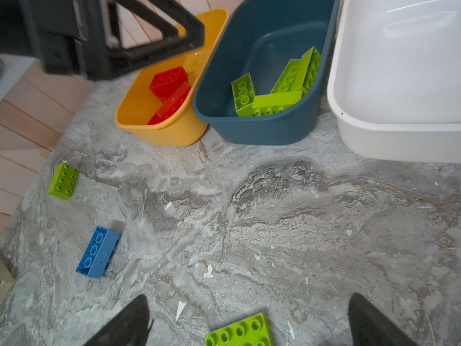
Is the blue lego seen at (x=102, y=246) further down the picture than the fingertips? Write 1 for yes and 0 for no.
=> 0.
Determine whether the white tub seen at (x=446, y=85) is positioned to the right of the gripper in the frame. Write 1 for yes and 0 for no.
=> 1
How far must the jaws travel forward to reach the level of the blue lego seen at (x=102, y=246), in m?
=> Approximately 0.176 m.
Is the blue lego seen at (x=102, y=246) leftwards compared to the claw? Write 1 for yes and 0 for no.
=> 1
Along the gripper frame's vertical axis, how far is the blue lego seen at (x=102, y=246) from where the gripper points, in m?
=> Down by 0.124 m.
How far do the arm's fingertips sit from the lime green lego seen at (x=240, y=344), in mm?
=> Approximately 133 mm.
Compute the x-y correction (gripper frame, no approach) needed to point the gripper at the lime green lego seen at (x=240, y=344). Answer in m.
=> Left by 0.010 m; down by 0.122 m.
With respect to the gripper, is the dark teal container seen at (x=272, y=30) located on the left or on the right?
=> Right.
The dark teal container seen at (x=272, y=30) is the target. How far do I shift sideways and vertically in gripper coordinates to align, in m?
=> Right by 0.035 m; up by 0.151 m.
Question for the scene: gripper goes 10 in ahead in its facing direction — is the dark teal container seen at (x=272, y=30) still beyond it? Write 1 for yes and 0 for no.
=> 1
